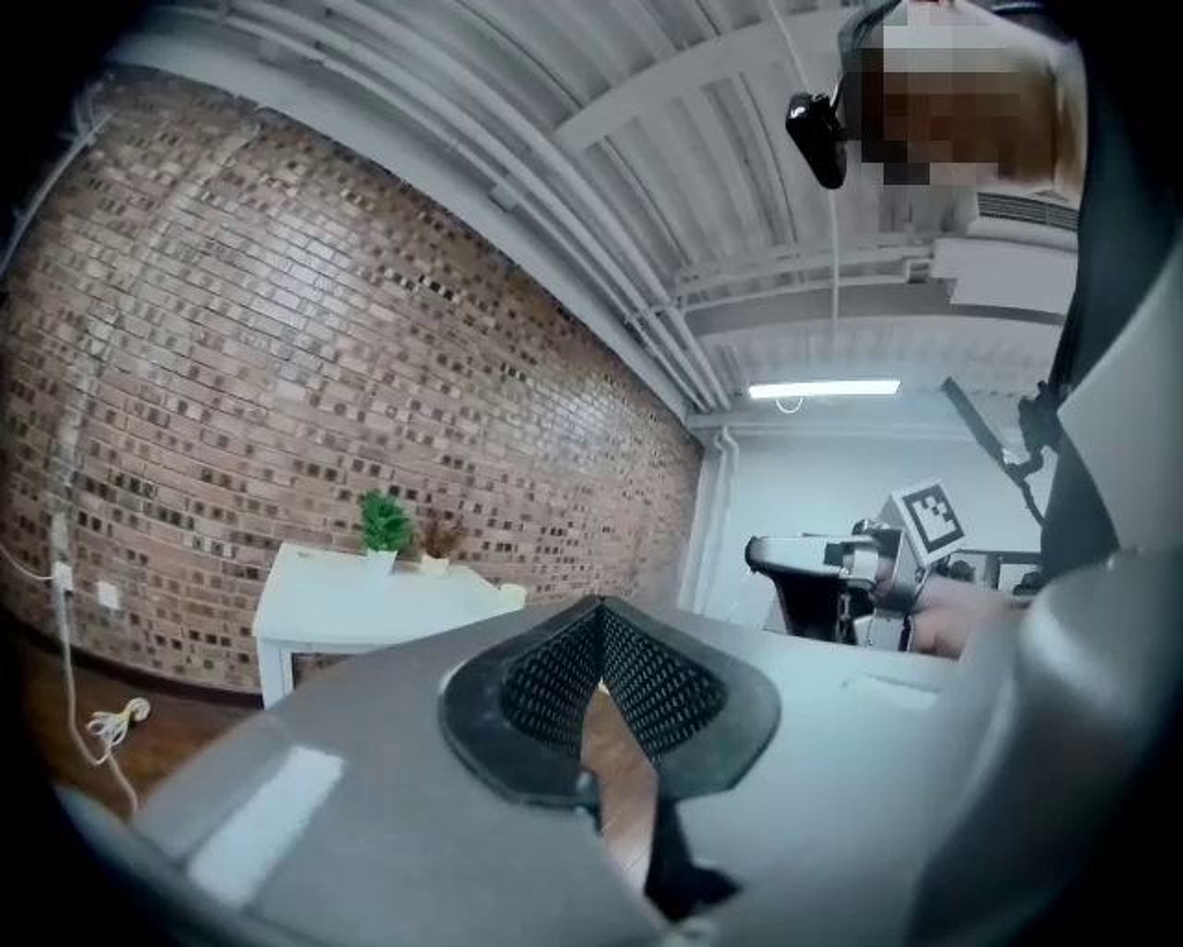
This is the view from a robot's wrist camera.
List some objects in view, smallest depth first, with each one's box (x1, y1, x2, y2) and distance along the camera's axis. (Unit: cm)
- green potted plant: [359, 490, 412, 575]; 81.8 cm
- pale yellow object: [497, 583, 527, 609]; 86.2 cm
- brown potted plant: [420, 509, 466, 575]; 96.3 cm

